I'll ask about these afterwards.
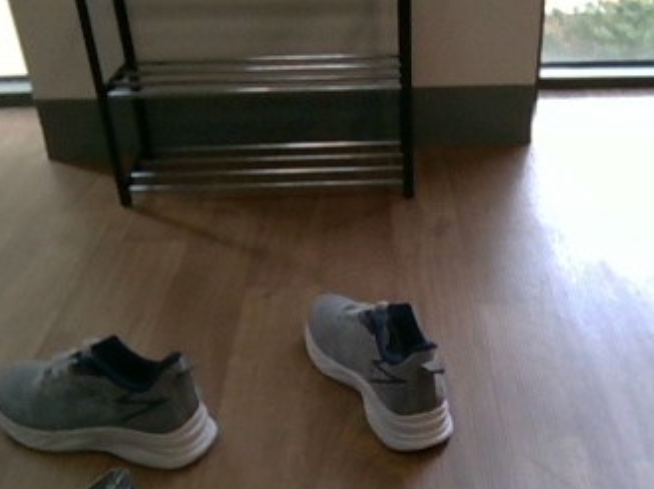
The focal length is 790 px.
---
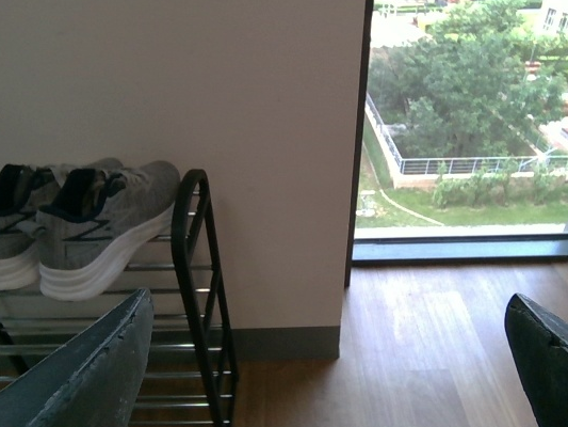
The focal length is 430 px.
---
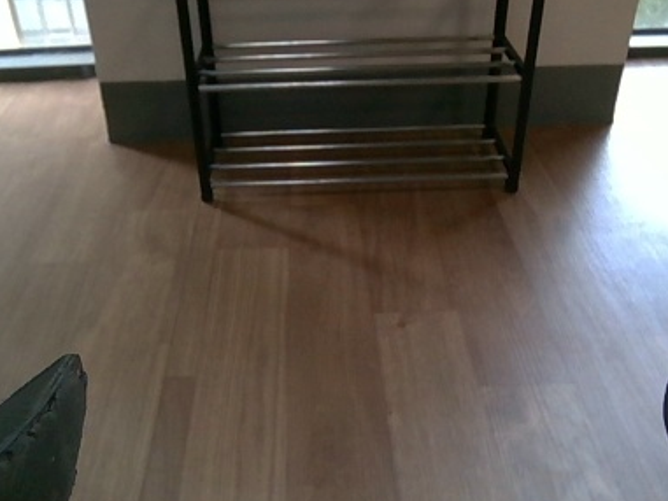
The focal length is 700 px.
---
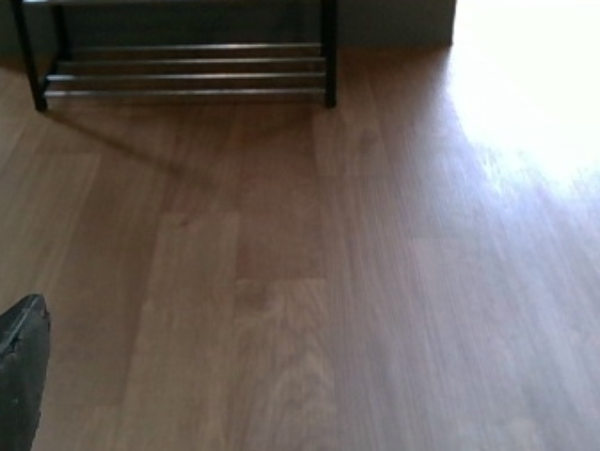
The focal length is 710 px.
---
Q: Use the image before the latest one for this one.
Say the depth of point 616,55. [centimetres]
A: Depth: 123.5 cm.
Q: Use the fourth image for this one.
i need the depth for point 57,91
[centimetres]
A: It's about 122.8 cm away.
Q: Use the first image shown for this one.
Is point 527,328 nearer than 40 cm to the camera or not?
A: no
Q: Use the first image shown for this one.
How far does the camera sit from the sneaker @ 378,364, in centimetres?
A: Looks like 78.6 cm.
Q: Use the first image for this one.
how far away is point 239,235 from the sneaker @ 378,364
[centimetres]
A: I'd say 54.2 cm.
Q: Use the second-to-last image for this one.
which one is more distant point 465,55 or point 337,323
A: Point 465,55 is further away.
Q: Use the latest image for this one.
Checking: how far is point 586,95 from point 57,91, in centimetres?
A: My estimate is 93.1 cm.
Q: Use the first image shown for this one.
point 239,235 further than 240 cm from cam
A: no
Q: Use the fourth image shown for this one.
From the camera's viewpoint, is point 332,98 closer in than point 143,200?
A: no
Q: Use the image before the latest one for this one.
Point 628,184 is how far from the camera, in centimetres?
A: 115.6 cm or so.
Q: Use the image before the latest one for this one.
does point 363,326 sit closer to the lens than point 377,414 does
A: no
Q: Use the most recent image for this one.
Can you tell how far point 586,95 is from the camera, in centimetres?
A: Estimated at 123.6 cm.
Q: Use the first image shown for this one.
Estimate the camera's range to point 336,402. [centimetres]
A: Close to 88.9 cm.
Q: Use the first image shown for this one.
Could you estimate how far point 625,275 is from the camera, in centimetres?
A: Close to 110.6 cm.
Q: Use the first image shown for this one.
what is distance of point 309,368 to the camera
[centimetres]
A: Roughly 95.1 cm.
